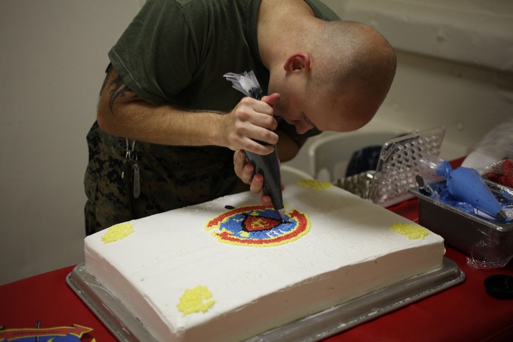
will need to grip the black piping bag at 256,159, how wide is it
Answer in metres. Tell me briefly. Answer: roughly 0.07 m
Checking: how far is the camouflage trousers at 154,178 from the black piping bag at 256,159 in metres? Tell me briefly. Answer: Around 0.34 m, point to point.
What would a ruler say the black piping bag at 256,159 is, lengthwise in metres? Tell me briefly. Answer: close to 0.34 m
